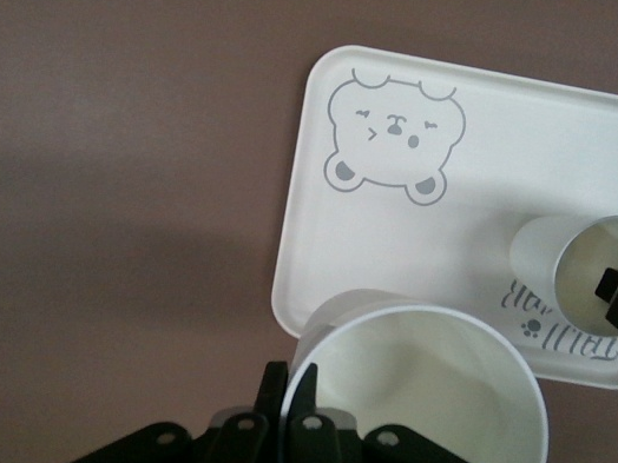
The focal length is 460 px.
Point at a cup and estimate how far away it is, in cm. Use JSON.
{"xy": [559, 253], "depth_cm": 27.9}
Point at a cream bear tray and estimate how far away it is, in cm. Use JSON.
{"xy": [426, 159], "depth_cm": 34.2}
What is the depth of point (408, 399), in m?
0.203
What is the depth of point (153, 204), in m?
0.348
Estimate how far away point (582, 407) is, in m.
0.373
